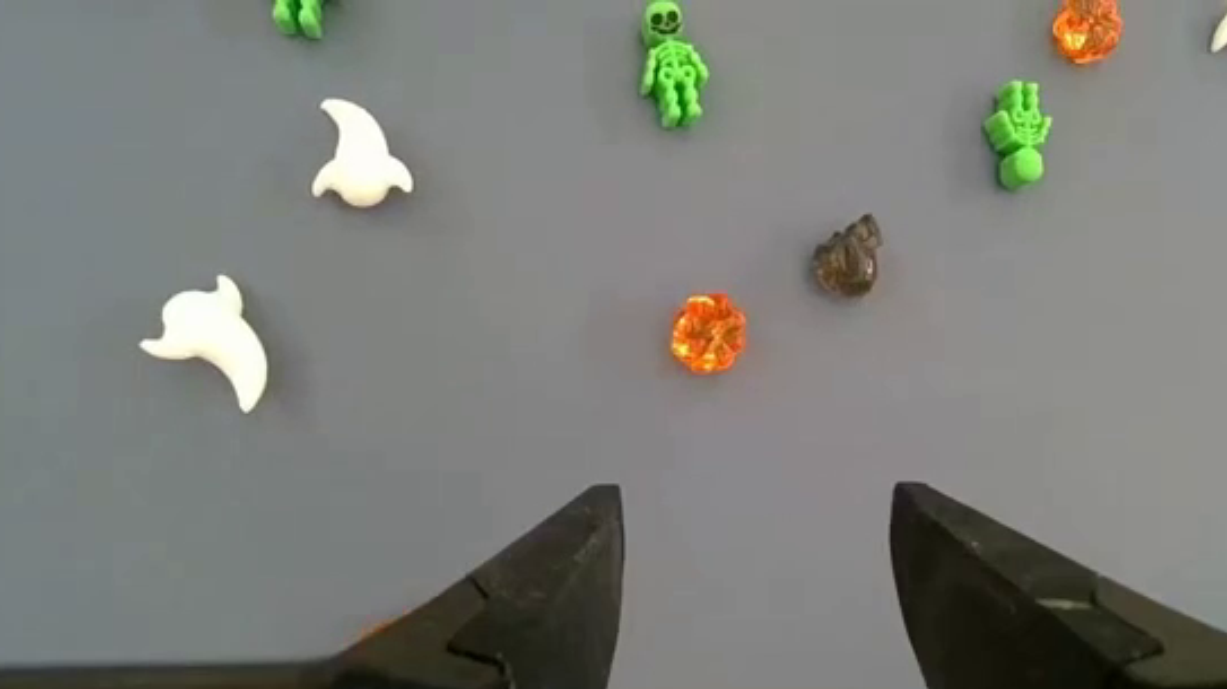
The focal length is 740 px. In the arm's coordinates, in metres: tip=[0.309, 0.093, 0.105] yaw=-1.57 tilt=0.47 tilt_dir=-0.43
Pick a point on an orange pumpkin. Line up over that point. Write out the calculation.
Orange pumpkin: pixel (708, 335)
Where the gripper would land: (639, 494)
Offset right in the picture ≈ 0.019 m
Offset up in the picture ≈ 0.047 m
Picture right, in the arm's axes = (cos(yaw), sin(yaw)) = (cos(-1.57), sin(-1.57)) = (0.001, -1.000)
Picture up, in the arm's axes = (-sin(yaw), cos(yaw)) = (1.000, 0.001)
Move = offset right · picture right + offset up · picture up = 0.019 · (0.001, -1.000) + 0.047 · (1.000, 0.001) = (0.047, -0.019) m
Goal = tip + move = (0.309, 0.093) + (0.047, -0.019) = (0.356, 0.074) m
Distance to move = √(0.047² + (-0.019)²) = 0.051 m
Already lined up (within 0.02 m)? 0.051 ≥ 0.02, so no
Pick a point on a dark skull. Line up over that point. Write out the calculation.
Dark skull: pixel (848, 258)
Where the gripper would land: (639, 494)
Offset right in the picture ≈ 0.062 m
Offset up in the picture ≈ 0.071 m
Picture right, in the arm's axes = (cos(yaw), sin(yaw)) = (cos(-1.57), sin(-1.57)) = (0.001, -1.000)
Picture up, in the arm's axes = (-sin(yaw), cos(yaw)) = (1.000, 0.001)
Move = offset right · picture right + offset up · picture up = 0.062 · (0.001, -1.000) + 0.071 · (1.000, 0.001) = (0.071, -0.062) m
Goal = tip + move = (0.309, 0.093) + (0.071, -0.062) = (0.380, 0.031) m
Distance to move = √(0.071² + (-0.062)²) = 0.094 m
Already lined up (within 0.02 m)? 0.094 ≥ 0.02, so no
